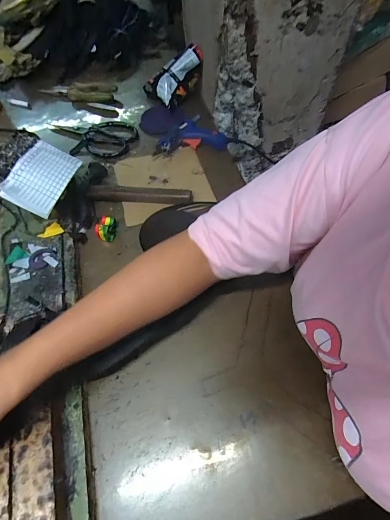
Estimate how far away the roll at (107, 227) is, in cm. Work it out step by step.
Edge pixels: (106, 216), (106, 242)
Actual size across the view ≈ 4.1 cm
Size in pixels = 242 − 216 = 26 px
Focal length ≈ 290 px
Distance from the camera = focal length × actual size ÷ size in pixels = 290 × 4.1 ÷ 26 = 45.7 cm
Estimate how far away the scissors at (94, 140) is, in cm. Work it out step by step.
Edge pixels: (55, 132), (133, 125)
Actual size across the view ≈ 15.4 cm
Size in pixels = √((133 − 55)² + (132 − 125)²) = 78 px
Distance from the camera = focal length × actual size ÷ size in pixels = 290 × 15.4 ÷ 78 = 57.3 cm
